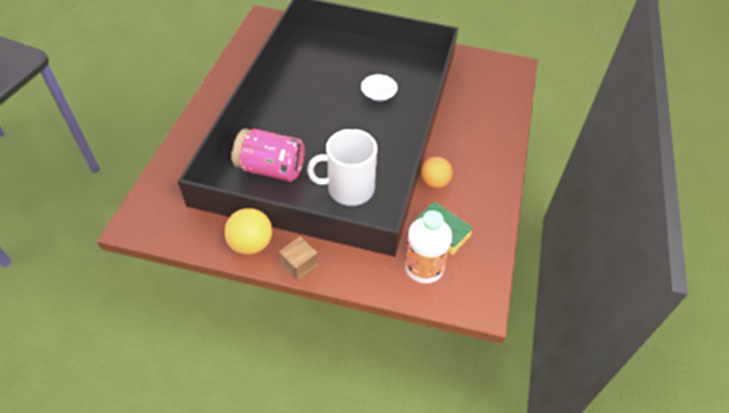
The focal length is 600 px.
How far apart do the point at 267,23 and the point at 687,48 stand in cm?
189.7

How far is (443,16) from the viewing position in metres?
2.53

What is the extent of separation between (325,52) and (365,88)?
16.7cm

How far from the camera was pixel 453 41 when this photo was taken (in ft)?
4.36

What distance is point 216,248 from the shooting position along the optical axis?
1076 millimetres

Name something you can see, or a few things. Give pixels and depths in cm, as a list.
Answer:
- bowl [378,87]: 132.9 cm
- bottle [427,248]: 96.0 cm
- jar [268,155]: 111.0 cm
- block [298,259]: 101.2 cm

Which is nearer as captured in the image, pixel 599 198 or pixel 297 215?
pixel 297 215

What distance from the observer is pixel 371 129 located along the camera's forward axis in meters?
1.25

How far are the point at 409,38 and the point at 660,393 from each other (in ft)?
3.70

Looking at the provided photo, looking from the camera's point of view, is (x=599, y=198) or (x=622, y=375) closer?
(x=599, y=198)

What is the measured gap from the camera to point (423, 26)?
1377 millimetres

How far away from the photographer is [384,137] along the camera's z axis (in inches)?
48.90

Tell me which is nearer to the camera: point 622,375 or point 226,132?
point 226,132

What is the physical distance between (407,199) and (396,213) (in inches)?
3.03

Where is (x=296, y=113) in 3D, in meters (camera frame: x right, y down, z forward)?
(-0.146, -0.202, 1.279)

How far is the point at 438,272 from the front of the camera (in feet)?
3.36

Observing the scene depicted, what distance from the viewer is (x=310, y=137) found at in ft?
4.06

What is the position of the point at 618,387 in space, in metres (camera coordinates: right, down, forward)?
(0.670, 0.477, 1.564)
